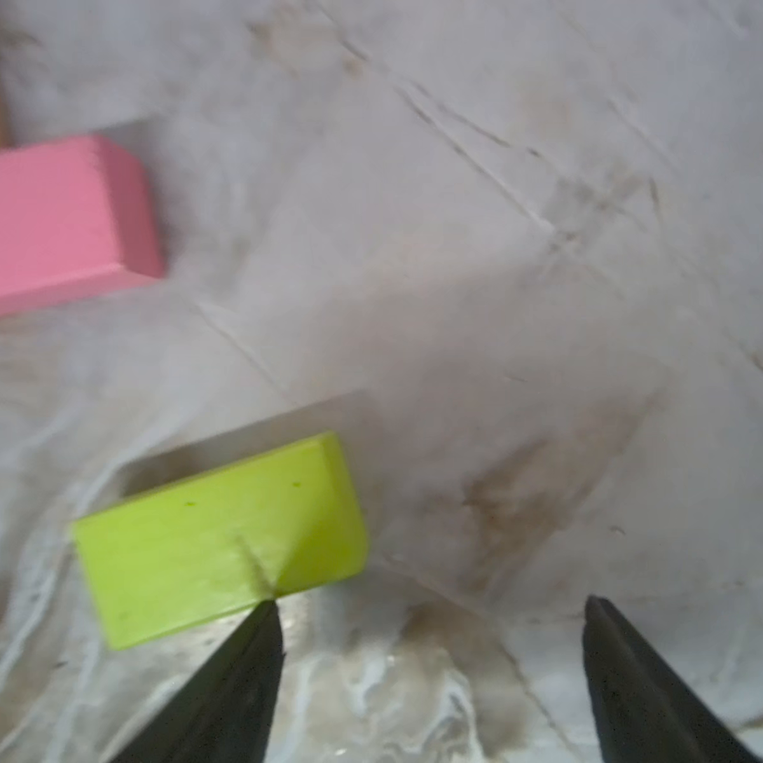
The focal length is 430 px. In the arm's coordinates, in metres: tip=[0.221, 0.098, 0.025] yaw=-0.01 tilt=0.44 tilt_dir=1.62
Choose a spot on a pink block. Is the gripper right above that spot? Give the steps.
Pink block: pixel (21, 229)
Going straight down, the gripper lands at: (439, 587)
Gap right in the picture ≈ -0.091 m
Gap up in the picture ≈ 0.081 m
Picture right, in the arm's axes = (cos(yaw), sin(yaw)) = (cos(-0.01), sin(-0.01)) = (1.000, -0.010)
Picture up, in the arm's axes = (-sin(yaw), cos(yaw)) = (0.010, 1.000)
Move = gap right * picture right + gap up * picture up = -0.091 * (1.000, -0.010) + 0.081 * (0.010, 1.000) = (-0.090, 0.082) m
New position = tip + move = (0.221, 0.098) + (-0.090, 0.082) = (0.131, 0.180) m
Length of the move = sqrt((-0.090)^2 + 0.082^2) = 0.122 m
Lined up (within 0.02 m)? 0.122 >= 0.02, so no
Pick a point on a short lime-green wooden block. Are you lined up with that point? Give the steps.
Short lime-green wooden block: pixel (247, 533)
Going straight down, the gripper lands at: (439, 587)
Gap right in the picture ≈ -0.042 m
Gap up in the picture ≈ 0.018 m
Picture right, in the arm's axes = (cos(yaw), sin(yaw)) = (cos(-0.01), sin(-0.01)) = (1.000, -0.010)
Picture up, in the arm's axes = (-sin(yaw), cos(yaw)) = (0.010, 1.000)
Move = gap right * picture right + gap up * picture up = -0.042 * (1.000, -0.010) + 0.018 * (0.010, 1.000) = (-0.042, 0.018) m
New position = tip + move = (0.221, 0.098) + (-0.042, 0.018) = (0.179, 0.116) m
Length of the move = sqrt((-0.042)^2 + 0.018^2) = 0.046 m
Lined up (within 0.02 m)? 0.046 >= 0.02, so no
